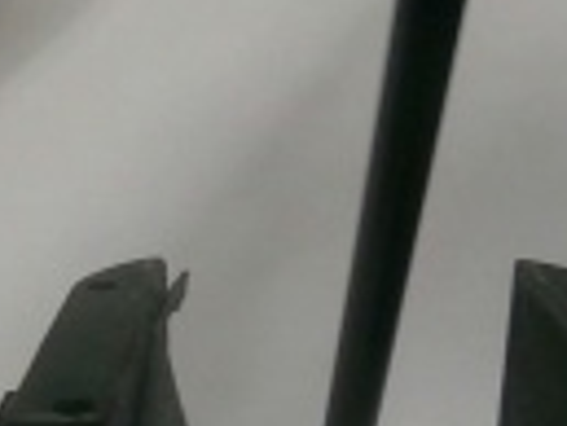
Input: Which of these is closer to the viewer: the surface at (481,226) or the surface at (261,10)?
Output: surface at (481,226)
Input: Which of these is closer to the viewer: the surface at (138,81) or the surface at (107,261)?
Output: surface at (107,261)
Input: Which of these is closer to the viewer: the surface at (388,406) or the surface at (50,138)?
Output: surface at (388,406)
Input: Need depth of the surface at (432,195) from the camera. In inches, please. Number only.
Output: 10.1
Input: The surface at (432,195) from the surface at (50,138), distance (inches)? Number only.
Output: 4.1
